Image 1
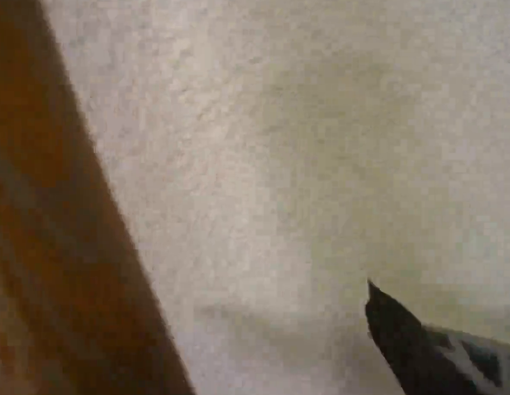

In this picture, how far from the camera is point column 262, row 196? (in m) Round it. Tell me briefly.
0.13 m from the camera.
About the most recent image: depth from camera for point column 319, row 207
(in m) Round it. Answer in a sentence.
The depth is 0.14 m.
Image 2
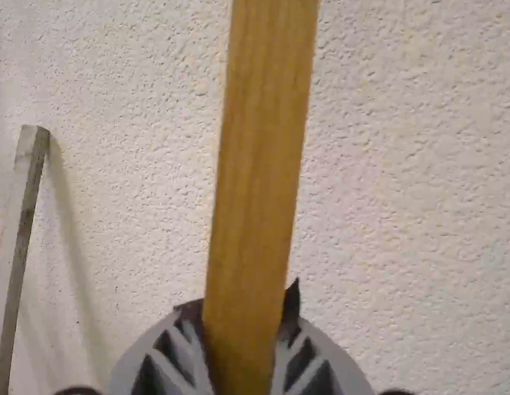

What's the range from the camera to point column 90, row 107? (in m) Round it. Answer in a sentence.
It's roughly 0.33 m from the lens.
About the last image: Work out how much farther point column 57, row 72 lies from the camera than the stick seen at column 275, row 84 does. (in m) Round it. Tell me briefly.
0.25 m.
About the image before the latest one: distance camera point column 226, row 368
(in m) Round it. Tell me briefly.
Estimated at 0.17 m.
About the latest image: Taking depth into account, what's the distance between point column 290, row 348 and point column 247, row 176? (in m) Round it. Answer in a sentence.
They're about 0.04 m apart.
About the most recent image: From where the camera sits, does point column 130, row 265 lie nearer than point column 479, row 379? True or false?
false
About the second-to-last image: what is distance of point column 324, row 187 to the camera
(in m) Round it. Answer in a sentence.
Its depth is about 0.13 m.
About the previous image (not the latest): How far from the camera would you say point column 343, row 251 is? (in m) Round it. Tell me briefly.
Somewhere near 0.14 m.
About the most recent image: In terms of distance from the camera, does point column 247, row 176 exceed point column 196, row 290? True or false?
false
